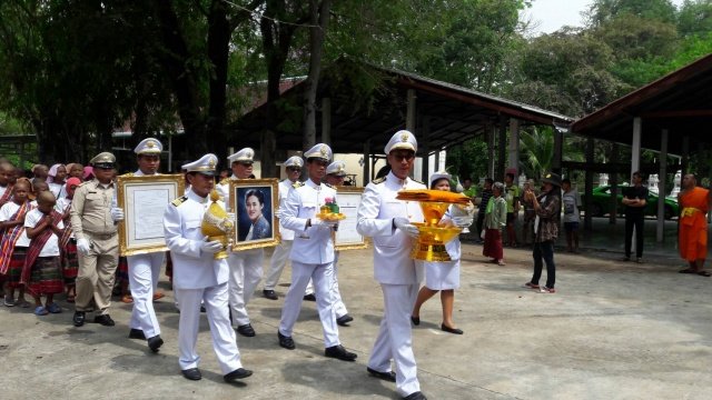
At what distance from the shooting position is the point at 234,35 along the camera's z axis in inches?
618

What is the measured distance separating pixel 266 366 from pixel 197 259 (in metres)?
1.14

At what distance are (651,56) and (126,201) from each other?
120ft

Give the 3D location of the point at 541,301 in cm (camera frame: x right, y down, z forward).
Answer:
(238, 131, 805)

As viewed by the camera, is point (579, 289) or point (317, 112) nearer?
point (579, 289)

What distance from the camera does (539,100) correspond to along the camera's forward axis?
30.0m

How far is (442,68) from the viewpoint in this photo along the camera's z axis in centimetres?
3334

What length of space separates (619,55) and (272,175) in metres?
28.6

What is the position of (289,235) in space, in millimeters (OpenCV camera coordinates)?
(-829, 439, 7836)

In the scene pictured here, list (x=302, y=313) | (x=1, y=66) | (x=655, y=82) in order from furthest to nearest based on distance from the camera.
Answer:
(x=1, y=66) > (x=655, y=82) > (x=302, y=313)

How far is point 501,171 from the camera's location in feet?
52.3

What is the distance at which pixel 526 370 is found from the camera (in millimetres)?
5258

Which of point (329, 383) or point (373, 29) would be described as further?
point (373, 29)

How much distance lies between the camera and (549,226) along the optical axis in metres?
8.24

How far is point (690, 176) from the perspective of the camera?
34.8 ft

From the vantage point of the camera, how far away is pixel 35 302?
24.2 ft

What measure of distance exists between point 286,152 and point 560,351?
2713 cm

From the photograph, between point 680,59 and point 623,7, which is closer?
point 680,59

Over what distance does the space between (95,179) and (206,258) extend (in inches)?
95.9

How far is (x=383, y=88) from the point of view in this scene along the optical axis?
1557cm

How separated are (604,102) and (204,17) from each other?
22244mm

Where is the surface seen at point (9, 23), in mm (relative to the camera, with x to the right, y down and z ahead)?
(-8567, -4359, 15477)

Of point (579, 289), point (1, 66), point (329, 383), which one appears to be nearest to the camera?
point (329, 383)
